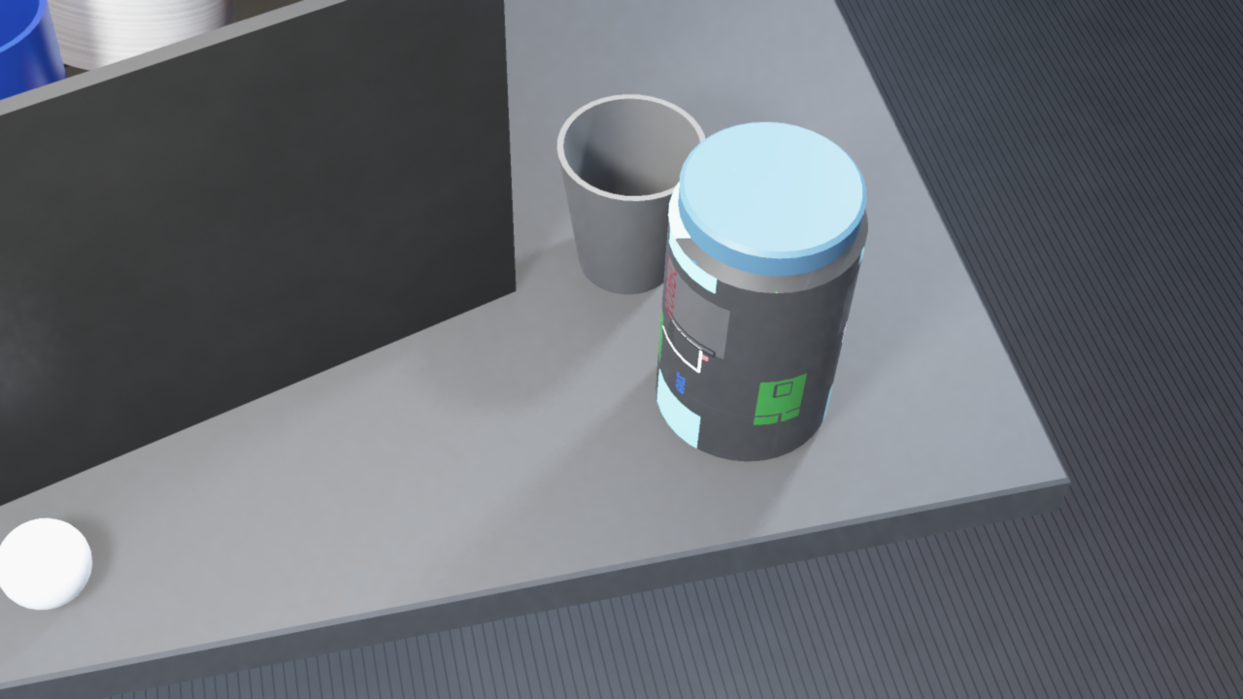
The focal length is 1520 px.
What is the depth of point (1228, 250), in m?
1.960
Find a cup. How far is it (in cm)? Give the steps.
Pixel: (624, 164)
Endpoints: (590, 280), (643, 95)
Apparent span = √((643 - 590)² + (280 - 95)²) = 192 px
Actual span ≈ 10.0 cm
Depth = focal length · actual span / apparent span = 1520 · 10.0 / 192 = 79.2 cm
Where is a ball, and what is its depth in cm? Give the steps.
Pixel: (44, 564)
Endpoints: (46, 518), (46, 609)
Apparent span = 609 - 518 = 91 px
Actual span ≈ 3.9 cm
Depth = focal length · actual span / apparent span = 1520 · 3.9 / 91 = 65.1 cm
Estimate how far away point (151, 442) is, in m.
0.737
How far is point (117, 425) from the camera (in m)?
0.716
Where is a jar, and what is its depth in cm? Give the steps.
Pixel: (757, 288)
Endpoints: (664, 270), (849, 312)
Apparent span = √((849 - 664)² + (312 - 270)²) = 190 px
Actual span ≈ 8.3 cm
Depth = focal length · actual span / apparent span = 1520 · 8.3 / 190 = 66.4 cm
